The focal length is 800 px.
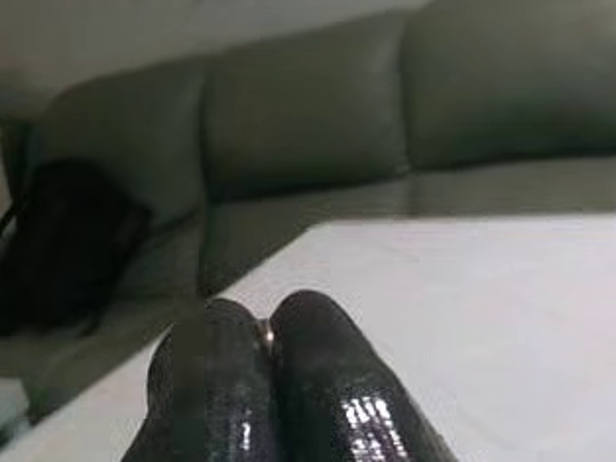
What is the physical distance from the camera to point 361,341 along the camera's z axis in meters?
0.09

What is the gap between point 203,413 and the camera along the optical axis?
0.07 meters

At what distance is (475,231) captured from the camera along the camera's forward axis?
83.7cm

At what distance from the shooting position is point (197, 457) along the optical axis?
0.06 m

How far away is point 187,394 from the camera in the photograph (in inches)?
2.84

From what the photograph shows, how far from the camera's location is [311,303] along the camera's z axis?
0.10 m

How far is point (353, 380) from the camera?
74mm

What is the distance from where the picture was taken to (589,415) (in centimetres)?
40.8
